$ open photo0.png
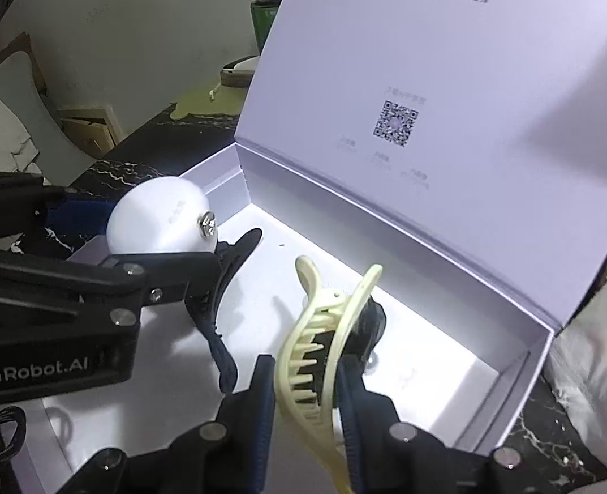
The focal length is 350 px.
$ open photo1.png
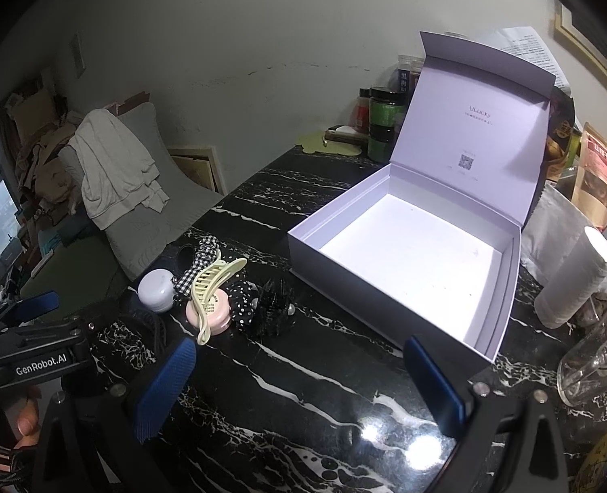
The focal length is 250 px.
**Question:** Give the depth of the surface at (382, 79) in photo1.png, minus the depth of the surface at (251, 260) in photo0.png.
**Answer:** 23.8 cm

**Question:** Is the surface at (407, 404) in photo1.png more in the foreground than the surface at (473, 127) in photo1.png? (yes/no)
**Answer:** yes

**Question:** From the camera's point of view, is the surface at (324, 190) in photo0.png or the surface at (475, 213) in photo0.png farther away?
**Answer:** the surface at (324, 190) in photo0.png

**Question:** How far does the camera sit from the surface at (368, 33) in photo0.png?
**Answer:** 15.7 cm

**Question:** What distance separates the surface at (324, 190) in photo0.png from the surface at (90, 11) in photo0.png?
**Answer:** 77.7 cm

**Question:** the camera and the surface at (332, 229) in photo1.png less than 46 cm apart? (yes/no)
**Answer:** yes

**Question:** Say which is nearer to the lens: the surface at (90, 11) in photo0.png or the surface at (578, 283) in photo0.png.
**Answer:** the surface at (578, 283) in photo0.png

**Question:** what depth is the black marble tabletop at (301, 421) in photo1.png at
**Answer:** 16.6 cm

